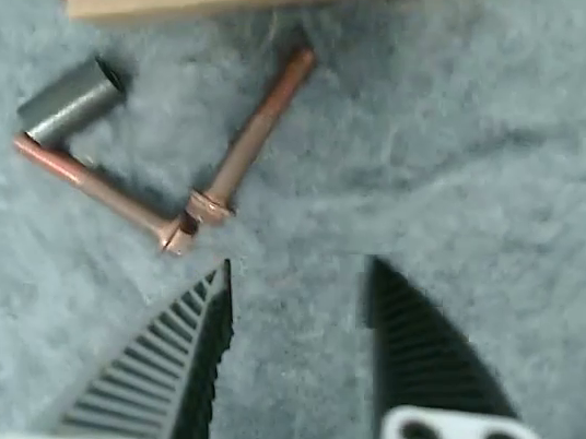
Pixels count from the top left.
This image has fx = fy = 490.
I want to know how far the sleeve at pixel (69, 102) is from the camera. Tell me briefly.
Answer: 0.176 metres from the camera.
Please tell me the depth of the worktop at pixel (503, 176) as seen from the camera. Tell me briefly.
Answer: It's 0.188 metres away.
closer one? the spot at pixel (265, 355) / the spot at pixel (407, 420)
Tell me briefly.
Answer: The spot at pixel (407, 420) is closer.
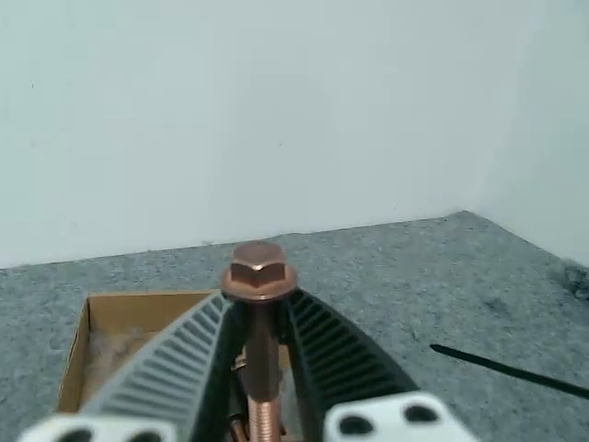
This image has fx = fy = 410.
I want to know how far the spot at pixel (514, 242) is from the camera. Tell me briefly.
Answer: 0.678 metres from the camera.
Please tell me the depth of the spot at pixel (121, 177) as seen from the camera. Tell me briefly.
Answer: It's 0.475 metres away.
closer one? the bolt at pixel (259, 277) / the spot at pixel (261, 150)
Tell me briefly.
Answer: The bolt at pixel (259, 277) is closer.
